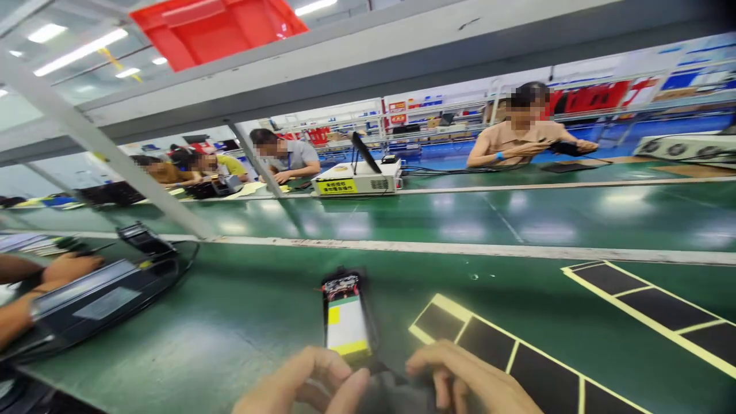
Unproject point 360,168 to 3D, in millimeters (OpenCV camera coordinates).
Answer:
(-36, -267, 935)

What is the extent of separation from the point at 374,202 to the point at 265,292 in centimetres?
68.0

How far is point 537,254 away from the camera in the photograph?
0.419 meters

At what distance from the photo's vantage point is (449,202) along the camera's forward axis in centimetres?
548.6

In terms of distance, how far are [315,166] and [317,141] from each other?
12.794 feet

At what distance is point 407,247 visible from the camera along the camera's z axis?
500 millimetres

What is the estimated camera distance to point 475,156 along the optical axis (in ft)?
3.864

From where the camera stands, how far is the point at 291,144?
1492mm

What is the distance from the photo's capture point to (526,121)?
3.114ft

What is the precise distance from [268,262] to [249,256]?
92 millimetres

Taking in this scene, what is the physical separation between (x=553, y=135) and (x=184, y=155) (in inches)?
111.17

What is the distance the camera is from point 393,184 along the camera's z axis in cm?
84.1

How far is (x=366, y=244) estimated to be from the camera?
530mm

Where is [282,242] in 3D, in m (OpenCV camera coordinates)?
(-0.289, 0.160, 0.614)

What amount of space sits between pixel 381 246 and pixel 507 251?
0.313 meters

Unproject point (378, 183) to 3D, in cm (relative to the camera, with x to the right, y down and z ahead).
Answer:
(5.4, -14.9, 86.4)

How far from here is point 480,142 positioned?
3.811ft
